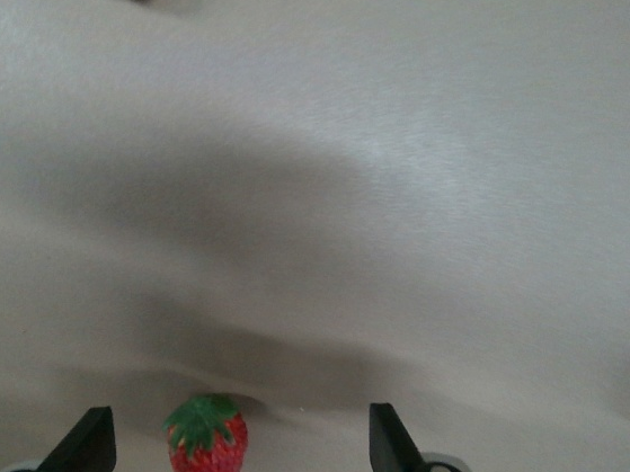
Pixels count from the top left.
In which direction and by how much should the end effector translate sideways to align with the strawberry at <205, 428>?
Probably 1.4 centimetres left.
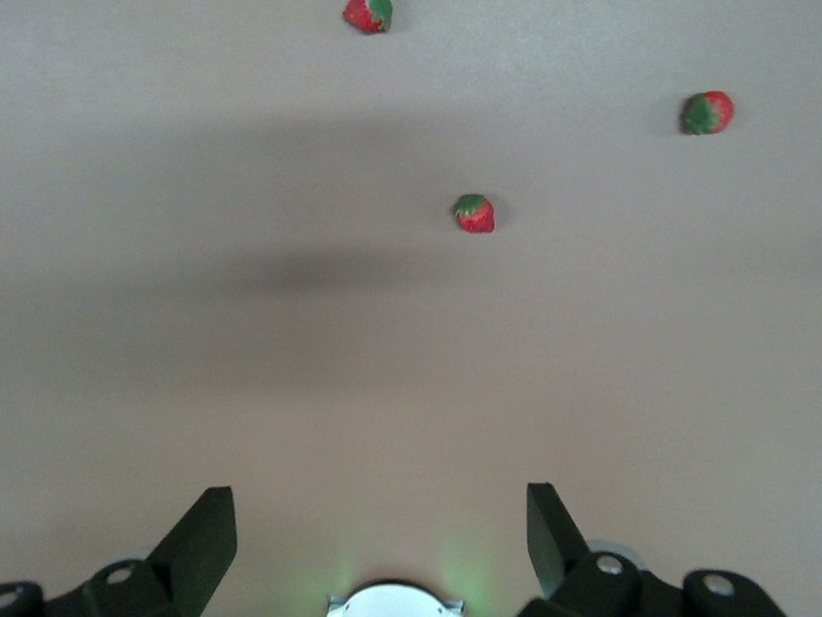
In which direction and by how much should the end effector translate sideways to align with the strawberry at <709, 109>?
Probably 24.0 centimetres right.
